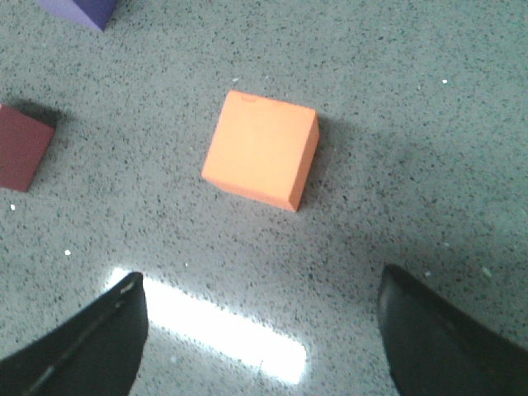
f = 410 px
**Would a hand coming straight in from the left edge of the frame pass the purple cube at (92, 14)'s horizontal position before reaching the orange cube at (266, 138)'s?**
yes

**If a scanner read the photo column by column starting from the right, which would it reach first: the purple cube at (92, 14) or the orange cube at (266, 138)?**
the orange cube

